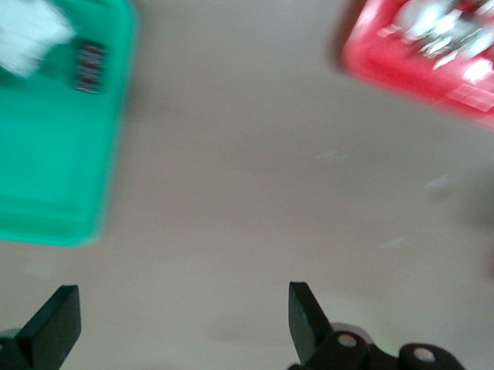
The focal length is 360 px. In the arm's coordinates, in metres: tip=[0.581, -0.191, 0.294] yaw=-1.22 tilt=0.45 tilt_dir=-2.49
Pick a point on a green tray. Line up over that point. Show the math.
Green tray: pixel (19, 171)
Where the gripper would land: (162, 88)
Error right in the picture ≈ -0.189 m
Error up in the picture ≈ -0.094 m
Picture right, in the arm's axes = (cos(yaw), sin(yaw)) = (cos(-1.22), sin(-1.22)) = (0.344, -0.939)
Picture up, in the arm's axes = (-sin(yaw), cos(yaw)) = (0.939, 0.344)
Move = error right × picture right + error up × picture up = -0.189 × (0.344, -0.939) + (-0.094) × (0.939, 0.344) = (-0.153, 0.145) m
New position = tip + move = (0.581, -0.191) + (-0.153, 0.145) = (0.428, -0.046) m
Length of the move = √((-0.153)² + 0.145²) = 0.211 m
Lined up before the move (within 0.02 m)? 0.211 ≥ 0.02, so no
